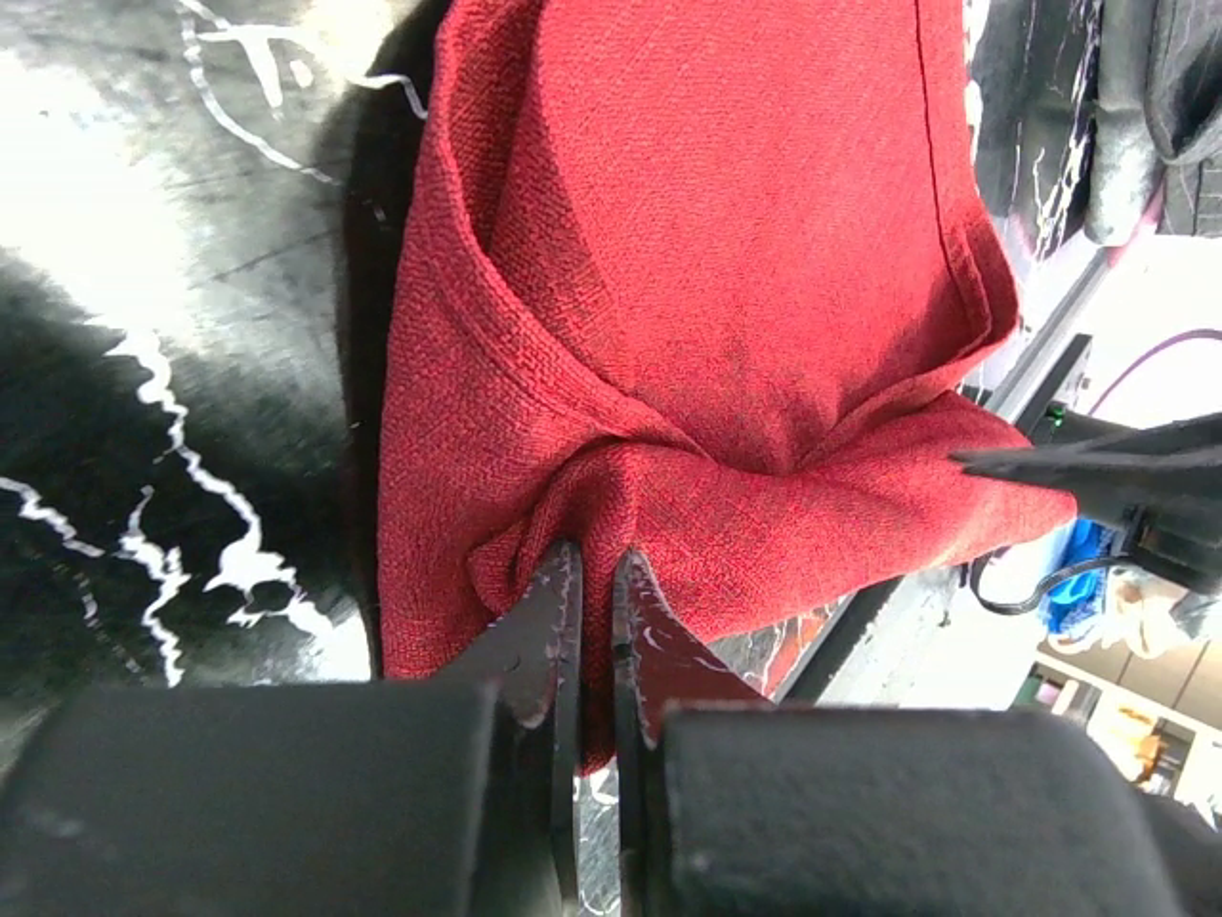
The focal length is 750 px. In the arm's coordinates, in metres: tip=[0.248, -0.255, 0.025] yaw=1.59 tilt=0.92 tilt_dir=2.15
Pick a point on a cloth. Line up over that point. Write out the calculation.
Cloth: at (766, 287)
Spot straight below the gripper: (550, 535)
Offset right in the image ≈ 0.072 m
Offset up in the image ≈ 0.044 m
Image right, in the arm's axes = (cos(yaw), sin(yaw)) = (cos(1.59), sin(1.59)) = (-0.019, 1.000)
Image up, in the arm's axes = (-sin(yaw), cos(yaw)) = (-1.000, -0.019)
Move = offset right * image right + offset up * image up = 0.072 * (-0.019, 1.000) + 0.044 * (-1.000, -0.019) = (-0.045, 0.071) m
New position = tip + move = (0.248, -0.255) + (-0.045, 0.071) = (0.203, -0.184) m
Distance to move = sqrt((-0.045)^2 + 0.071^2) = 0.084 m
Lined up before the move (within 0.02 m)? 0.084 >= 0.02, so no
